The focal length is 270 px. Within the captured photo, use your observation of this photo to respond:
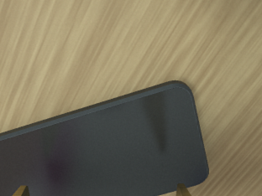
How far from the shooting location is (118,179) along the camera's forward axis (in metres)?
0.175

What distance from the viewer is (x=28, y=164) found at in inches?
6.54

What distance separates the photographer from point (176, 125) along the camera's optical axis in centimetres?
16.2

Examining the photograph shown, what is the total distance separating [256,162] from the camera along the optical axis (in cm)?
18.7

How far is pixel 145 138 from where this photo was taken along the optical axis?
0.164 meters

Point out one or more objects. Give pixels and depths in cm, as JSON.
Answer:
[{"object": "phone", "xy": [85, 157], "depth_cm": 16.7}]

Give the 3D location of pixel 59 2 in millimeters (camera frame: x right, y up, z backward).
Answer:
(-35, 47, -140)

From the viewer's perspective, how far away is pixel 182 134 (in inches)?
6.48

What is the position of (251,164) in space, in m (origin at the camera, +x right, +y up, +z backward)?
(0.083, -0.046, -0.187)

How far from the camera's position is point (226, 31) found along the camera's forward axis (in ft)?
0.494

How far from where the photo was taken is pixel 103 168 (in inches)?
6.73

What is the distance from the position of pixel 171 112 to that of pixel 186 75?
0.023 m
